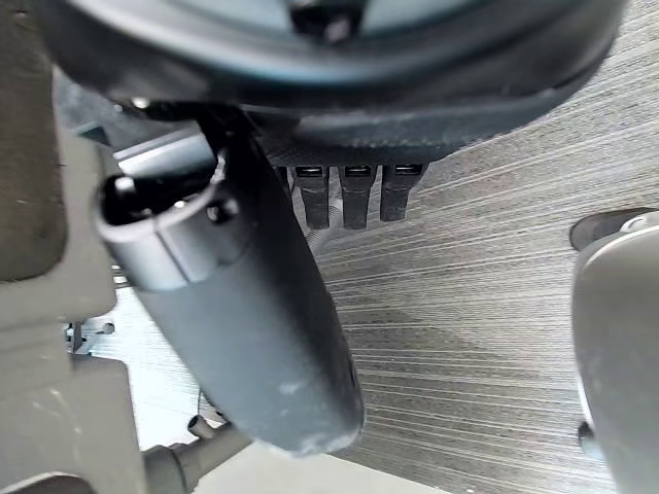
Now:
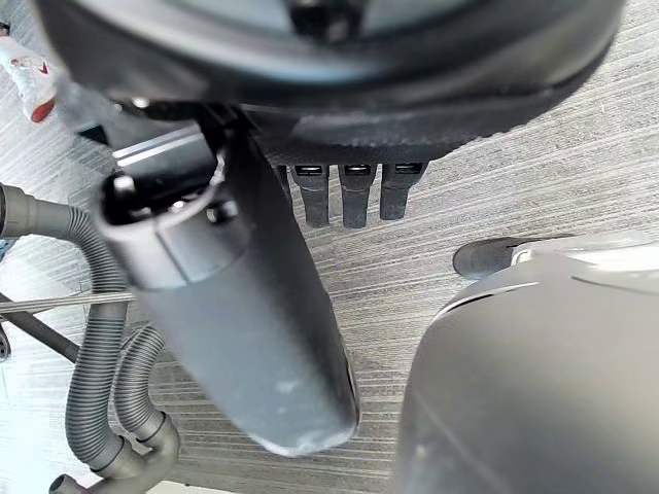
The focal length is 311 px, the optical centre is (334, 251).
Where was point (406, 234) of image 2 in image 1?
[510, 206]
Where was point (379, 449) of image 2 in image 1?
[469, 429]
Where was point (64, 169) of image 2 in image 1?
hidden
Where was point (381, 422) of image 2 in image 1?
[473, 402]
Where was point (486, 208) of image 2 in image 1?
[615, 174]
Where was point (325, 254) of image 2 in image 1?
[416, 229]
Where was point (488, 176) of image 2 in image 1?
[619, 137]
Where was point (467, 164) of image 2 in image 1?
[593, 123]
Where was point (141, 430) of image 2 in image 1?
hidden
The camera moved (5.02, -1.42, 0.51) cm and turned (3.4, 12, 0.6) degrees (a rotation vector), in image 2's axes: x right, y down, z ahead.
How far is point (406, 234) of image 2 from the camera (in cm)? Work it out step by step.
Same point in image 1: (510, 206)
Lens distortion: small
Corrected for the turn = (510, 206) rotated by (-3.4, -12, -0.6) degrees = (431, 227)
Shift in x = 431 - 406 = 25 px
Pixels from centre = 431 - 334 = 97 px
Depth = (focal length * move right - pixels from centre * move ahead) / shift = (311 * 5.02 - 97 * 0.51) / 25 = (1561.22 - 49.47) / 25 = 1511.75 / 25 = 60.5 cm
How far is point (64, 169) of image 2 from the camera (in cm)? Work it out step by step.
Same point in image 1: hidden, so can't triangulate
Depth ≈ 105.1 cm
